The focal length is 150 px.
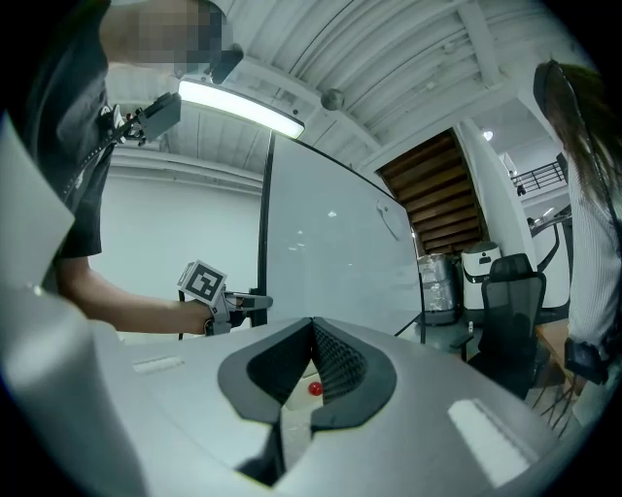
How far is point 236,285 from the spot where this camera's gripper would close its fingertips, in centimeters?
198.7

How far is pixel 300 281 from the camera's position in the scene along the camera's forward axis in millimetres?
376

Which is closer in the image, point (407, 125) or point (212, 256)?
point (407, 125)

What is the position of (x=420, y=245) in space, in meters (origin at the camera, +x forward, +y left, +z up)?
(2.472, -2.095, 0.039)

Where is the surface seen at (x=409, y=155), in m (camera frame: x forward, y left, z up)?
(1.589, -1.324, 1.244)

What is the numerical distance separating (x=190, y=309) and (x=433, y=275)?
2.492 meters

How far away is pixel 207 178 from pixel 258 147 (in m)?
0.878

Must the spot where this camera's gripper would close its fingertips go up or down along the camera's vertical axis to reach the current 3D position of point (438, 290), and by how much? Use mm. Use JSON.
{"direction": "down", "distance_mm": 577}

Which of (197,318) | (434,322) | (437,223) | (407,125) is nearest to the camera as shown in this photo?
(197,318)

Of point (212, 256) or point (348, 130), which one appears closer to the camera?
point (348, 130)

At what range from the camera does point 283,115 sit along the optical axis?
3.298 ft

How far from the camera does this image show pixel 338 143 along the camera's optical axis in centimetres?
166.8

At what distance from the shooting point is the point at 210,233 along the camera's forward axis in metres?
1.735

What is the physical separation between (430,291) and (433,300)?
0.472 feet

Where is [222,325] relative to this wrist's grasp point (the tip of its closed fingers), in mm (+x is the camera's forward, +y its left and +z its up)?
(122, 160, -93)

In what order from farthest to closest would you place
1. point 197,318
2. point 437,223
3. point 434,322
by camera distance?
point 437,223
point 434,322
point 197,318

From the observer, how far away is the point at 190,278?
204mm

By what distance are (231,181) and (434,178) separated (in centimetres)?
289.0

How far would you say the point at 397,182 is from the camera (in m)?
1.965

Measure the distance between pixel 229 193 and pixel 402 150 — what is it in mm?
2468

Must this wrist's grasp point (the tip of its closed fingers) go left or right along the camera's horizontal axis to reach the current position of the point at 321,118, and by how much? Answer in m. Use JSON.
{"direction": "right", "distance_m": 0.107}

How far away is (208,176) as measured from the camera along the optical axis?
1.581 meters

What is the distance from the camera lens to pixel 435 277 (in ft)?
5.563

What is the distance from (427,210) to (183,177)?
3.814 metres

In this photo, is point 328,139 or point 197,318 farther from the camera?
point 328,139

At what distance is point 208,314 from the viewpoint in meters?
0.217

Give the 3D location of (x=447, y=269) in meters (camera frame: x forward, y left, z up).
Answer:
(1.613, -1.893, -0.312)
